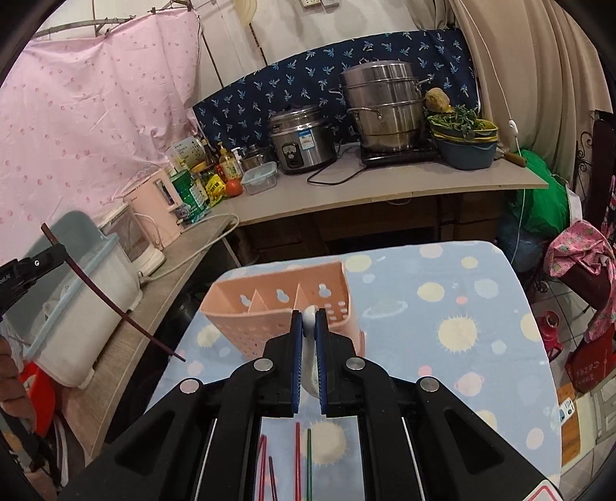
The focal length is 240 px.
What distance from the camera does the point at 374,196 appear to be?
0.61 metres

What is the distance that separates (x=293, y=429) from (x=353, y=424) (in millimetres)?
79

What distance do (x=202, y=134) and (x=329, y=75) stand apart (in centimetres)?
77.4

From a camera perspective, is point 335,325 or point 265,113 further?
point 265,113

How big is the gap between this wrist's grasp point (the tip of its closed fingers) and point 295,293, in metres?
0.18

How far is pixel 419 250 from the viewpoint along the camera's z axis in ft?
1.45

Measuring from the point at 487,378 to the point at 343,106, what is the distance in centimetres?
113.7

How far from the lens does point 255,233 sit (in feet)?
2.99

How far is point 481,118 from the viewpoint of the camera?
698mm

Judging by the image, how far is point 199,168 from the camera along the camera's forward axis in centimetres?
103.7

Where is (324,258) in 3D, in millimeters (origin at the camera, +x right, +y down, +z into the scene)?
(32, 0, 521)

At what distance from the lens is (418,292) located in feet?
1.21

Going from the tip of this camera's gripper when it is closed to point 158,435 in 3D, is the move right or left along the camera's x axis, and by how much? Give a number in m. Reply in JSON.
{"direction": "left", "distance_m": 0.041}

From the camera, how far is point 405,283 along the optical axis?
1.285 feet

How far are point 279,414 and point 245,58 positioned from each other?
1422 mm

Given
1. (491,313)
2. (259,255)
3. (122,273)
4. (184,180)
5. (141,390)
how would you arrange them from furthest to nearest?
(259,255)
(184,180)
(141,390)
(122,273)
(491,313)

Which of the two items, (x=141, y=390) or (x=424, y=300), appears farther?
(x=141, y=390)

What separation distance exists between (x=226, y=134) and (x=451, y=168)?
3.672 feet

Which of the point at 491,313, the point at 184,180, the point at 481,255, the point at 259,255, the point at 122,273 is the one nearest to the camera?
the point at 491,313

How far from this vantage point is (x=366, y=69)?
1.814ft

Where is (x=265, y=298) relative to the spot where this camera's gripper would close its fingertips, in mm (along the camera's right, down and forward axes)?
(-62, 17, 193)

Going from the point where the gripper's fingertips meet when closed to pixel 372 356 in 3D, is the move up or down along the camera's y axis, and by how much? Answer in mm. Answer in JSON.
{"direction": "down", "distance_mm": 100}

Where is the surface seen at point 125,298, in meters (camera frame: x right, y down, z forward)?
(-0.449, 0.095, 0.448)

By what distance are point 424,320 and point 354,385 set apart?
0.31 metres

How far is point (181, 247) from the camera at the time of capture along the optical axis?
26.29 inches

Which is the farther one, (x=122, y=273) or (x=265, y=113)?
(x=265, y=113)

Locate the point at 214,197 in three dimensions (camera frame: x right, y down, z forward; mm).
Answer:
(-419, -271, 971)
